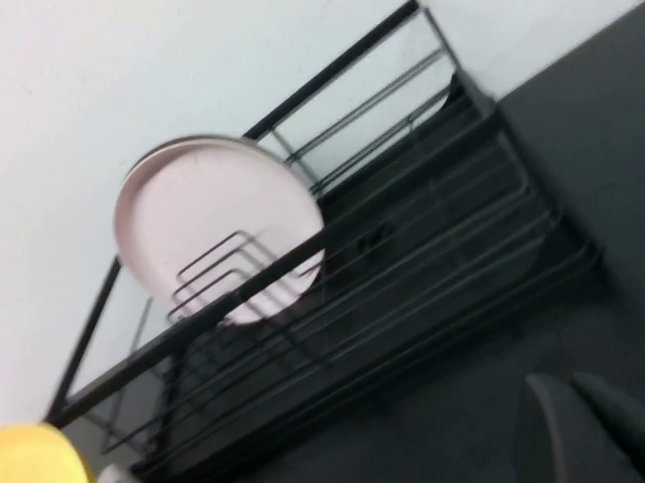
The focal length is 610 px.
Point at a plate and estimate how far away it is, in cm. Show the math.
Position in the image: (212, 206)
Edges: (125, 266), (279, 160)
Span in the image = sqrt((279 - 125)^2 + (266 - 160)^2) = 187 px
Actual span: about 18.2 cm
Distance from the camera = focal length * actual span / span in the image = 610 * 18.2 / 187 = 59.4 cm
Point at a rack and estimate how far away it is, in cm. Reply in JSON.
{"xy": [444, 236], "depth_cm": 49.2}
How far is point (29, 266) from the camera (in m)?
0.756
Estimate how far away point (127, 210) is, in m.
0.568
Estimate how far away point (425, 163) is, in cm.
37.1
